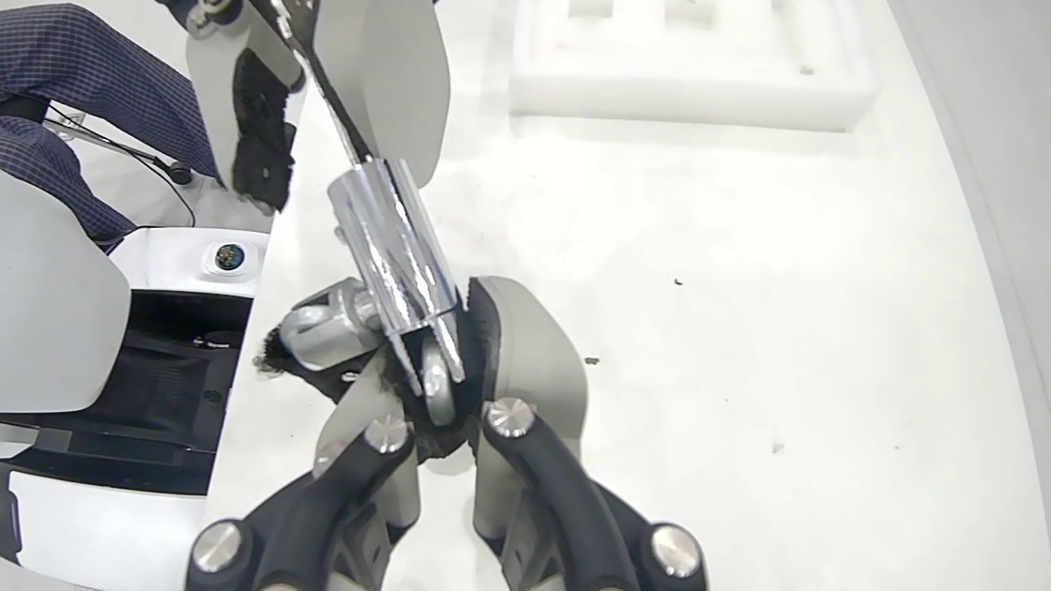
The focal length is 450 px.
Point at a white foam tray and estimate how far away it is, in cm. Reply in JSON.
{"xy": [644, 25], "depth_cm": 39.2}
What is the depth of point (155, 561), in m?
0.606
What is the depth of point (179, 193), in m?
1.294
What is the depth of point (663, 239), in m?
0.359
